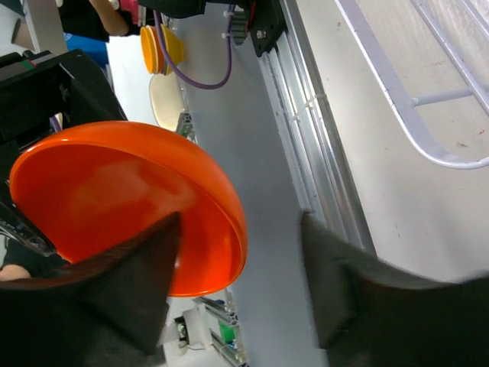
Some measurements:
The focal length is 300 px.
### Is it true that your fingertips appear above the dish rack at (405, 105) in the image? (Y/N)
N.

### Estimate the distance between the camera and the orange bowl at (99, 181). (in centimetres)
15.3

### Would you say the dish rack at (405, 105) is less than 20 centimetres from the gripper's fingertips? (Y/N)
Y.

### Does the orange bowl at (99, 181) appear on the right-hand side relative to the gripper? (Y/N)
N.

